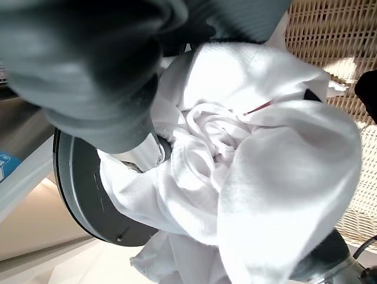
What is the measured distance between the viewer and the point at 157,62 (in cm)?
6.4

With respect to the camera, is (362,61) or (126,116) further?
(362,61)

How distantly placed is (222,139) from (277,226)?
51mm

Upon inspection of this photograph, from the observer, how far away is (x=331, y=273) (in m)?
0.187

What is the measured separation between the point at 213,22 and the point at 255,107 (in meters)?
0.045

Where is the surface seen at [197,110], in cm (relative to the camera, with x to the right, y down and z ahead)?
(1.0, -2.3, 10.4)

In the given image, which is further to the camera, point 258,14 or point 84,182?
point 84,182

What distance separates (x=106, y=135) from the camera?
74 mm

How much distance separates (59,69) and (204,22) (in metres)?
0.066

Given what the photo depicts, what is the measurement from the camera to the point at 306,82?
95 millimetres

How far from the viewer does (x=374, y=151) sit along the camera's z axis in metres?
0.329

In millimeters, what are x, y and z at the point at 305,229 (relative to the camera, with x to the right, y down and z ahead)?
(57, 35, 85)

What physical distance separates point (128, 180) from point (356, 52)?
1.170ft

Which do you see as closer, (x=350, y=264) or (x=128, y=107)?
(x=128, y=107)

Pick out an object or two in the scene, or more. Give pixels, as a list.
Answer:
- white cloth [247, 171]

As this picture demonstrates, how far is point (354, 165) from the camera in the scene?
0.089m

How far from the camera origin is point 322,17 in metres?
0.258

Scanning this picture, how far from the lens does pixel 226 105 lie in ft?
0.332
